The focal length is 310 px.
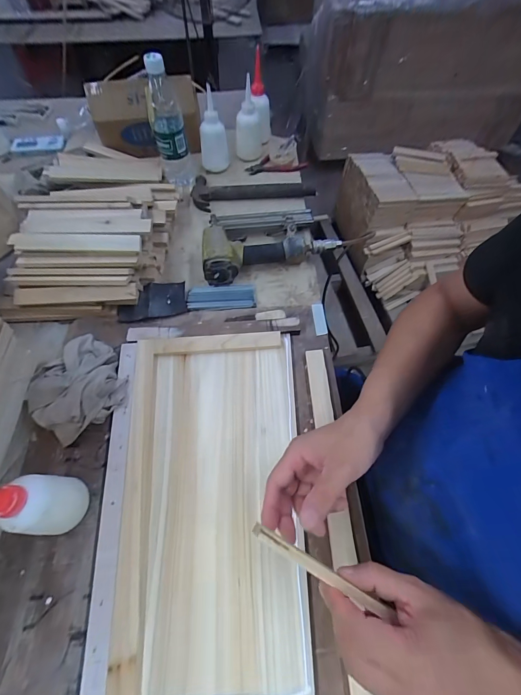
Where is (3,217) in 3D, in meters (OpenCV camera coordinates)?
(-0.508, -0.258, 0.619)

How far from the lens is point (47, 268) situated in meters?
0.523

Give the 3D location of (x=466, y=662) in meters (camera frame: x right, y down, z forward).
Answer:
(0.150, 0.228, 0.225)

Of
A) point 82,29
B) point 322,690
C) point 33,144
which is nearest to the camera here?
point 322,690

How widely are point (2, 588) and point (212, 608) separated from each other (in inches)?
9.69

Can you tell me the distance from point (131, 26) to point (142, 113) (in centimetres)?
66.3

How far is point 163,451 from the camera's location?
0.421 metres

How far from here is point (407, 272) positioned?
1.243 m

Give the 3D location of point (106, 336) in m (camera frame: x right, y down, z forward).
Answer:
(-0.276, -0.019, 0.560)

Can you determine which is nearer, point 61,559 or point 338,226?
point 61,559

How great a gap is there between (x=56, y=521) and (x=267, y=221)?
58.5 cm

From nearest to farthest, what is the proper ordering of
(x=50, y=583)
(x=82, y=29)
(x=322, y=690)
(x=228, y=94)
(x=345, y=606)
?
(x=345, y=606) → (x=322, y=690) → (x=50, y=583) → (x=228, y=94) → (x=82, y=29)

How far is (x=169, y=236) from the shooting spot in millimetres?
634

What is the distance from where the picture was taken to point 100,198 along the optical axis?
56.9cm

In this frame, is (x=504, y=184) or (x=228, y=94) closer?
(x=228, y=94)

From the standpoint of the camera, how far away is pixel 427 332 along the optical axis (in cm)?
37.6

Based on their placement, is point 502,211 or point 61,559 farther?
point 502,211

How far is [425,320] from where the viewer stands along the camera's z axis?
0.381 meters

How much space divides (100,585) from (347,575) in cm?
27.5

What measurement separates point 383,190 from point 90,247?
3.662ft

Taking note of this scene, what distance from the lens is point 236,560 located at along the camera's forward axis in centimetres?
38.0

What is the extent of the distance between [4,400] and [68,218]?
0.315 meters

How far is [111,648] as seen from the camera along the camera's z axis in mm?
322
